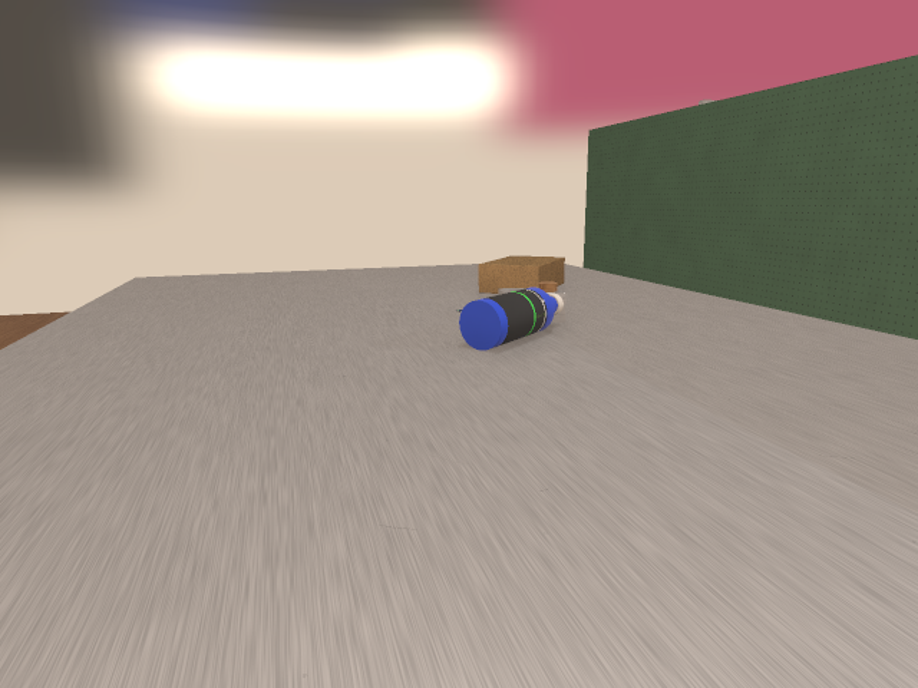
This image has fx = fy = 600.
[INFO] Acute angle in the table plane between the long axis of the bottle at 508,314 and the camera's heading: 37°
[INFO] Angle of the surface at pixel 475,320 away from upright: 0°
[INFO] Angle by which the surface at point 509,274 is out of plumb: 0°
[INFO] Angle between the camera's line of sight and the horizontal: 14°
